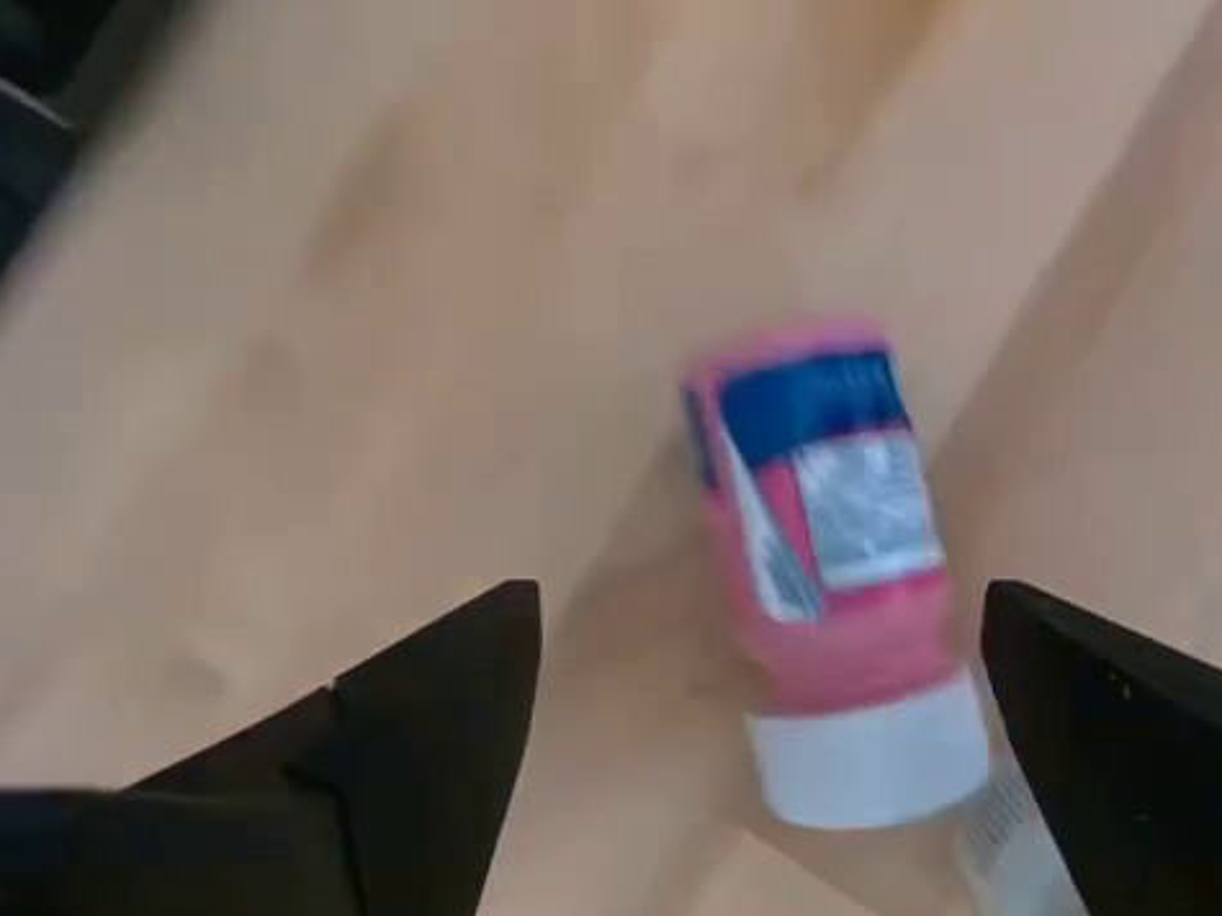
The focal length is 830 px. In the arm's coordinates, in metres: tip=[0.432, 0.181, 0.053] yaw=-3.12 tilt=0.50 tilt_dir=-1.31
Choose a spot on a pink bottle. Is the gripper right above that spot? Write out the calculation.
Pink bottle: pixel (816, 515)
Going straight down, the gripper lands at: (781, 603)
Gap right in the image ≈ 0.005 m
Gap up in the image ≈ 0.014 m
Image right, in the arm's axes = (cos(yaw), sin(yaw)) = (cos(-3.12), sin(-3.12)) = (-1.000, -0.022)
Image up, in the arm's axes = (-sin(yaw), cos(yaw)) = (0.022, -1.000)
Move = gap right · image right + gap up · image up = 0.005 · (-1.000, -0.022) + 0.014 · (0.022, -1.000) = (-0.005, -0.014) m
Goal = tip + move = (0.432, 0.181) + (-0.005, -0.014) = (0.427, 0.167) m
Length of the move = √((-0.005)² + (-0.014)²) = 0.015 m
Lined up (within 0.02 m)? 0.015 < 0.02, so yes
